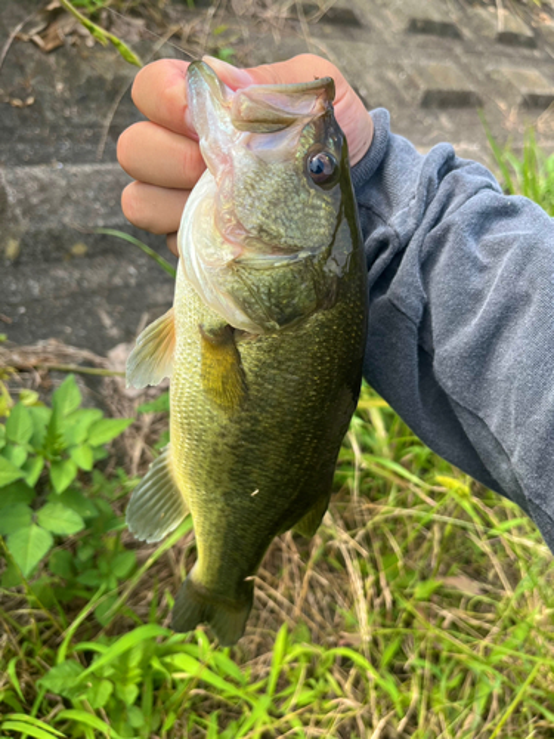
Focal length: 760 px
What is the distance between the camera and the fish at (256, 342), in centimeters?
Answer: around 35.0 cm
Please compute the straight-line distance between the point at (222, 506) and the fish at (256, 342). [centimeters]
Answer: around 9.3 cm
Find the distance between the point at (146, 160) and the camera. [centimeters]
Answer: around 38.8 cm
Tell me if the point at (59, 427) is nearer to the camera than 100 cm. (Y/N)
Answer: Y
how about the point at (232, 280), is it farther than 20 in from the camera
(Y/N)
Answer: N
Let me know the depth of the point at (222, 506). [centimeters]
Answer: around 38.9 cm
